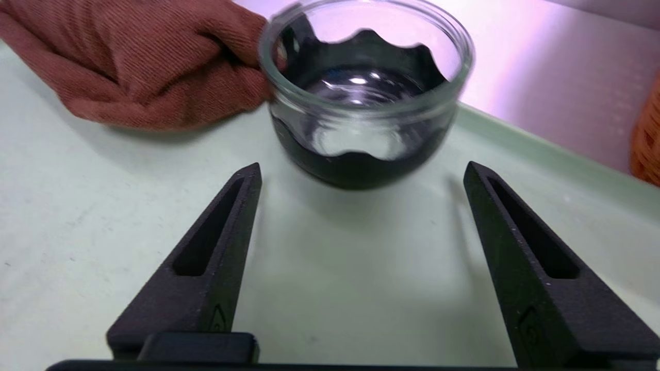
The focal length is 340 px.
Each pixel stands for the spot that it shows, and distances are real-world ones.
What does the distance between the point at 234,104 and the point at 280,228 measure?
66mm

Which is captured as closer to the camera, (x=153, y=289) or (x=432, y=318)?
(x=153, y=289)

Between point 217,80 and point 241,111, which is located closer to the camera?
point 217,80

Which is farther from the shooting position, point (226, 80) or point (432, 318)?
point (226, 80)

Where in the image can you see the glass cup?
(360, 149)

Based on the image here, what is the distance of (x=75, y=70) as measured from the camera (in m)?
0.139

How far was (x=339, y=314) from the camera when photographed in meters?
0.112

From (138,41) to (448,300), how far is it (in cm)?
14.3

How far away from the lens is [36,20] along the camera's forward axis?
144 mm

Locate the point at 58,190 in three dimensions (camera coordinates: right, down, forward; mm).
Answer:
(-119, 1, 144)

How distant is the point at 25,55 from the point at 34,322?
115 mm

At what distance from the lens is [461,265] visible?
122 millimetres

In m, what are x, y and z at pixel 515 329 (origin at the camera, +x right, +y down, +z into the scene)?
(0.045, 0.035, 0.081)

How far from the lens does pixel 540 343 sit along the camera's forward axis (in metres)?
0.071

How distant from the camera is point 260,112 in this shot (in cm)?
17.2

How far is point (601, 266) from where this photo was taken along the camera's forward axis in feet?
0.398

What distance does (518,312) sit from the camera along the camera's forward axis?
80 mm
